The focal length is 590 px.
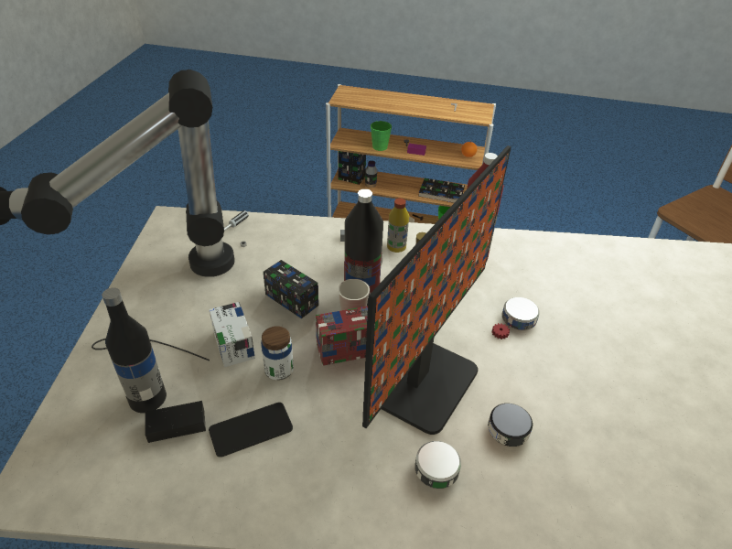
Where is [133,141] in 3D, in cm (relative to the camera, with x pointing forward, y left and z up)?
(121.1, 47.6, 27.2)

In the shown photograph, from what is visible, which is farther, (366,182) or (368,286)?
(366,182)

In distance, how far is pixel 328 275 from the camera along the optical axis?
1.54 meters

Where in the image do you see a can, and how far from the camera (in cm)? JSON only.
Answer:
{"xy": [510, 425], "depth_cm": 117.7}

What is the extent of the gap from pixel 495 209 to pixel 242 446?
2.275ft

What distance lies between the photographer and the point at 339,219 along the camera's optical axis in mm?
1732

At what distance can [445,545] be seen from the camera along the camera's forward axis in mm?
1029

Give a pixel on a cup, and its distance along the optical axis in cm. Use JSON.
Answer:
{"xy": [353, 292], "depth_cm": 140.7}

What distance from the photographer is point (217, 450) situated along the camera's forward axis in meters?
1.14

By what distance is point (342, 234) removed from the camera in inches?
64.50

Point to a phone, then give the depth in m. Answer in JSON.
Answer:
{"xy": [250, 429], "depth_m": 1.182}

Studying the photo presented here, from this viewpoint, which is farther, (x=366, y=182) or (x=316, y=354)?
(x=366, y=182)

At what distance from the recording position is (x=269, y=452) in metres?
1.15

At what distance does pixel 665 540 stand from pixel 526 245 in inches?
32.71

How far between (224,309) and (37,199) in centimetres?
43.2

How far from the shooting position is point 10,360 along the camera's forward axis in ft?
7.93

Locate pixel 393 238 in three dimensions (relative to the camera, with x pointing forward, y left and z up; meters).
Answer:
(1.595, -0.075, 0.097)

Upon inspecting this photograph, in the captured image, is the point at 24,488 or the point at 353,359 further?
the point at 353,359

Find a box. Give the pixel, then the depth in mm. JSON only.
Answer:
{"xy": [231, 334], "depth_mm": 1281}

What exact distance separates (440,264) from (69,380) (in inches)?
32.89

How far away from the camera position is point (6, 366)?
2396mm
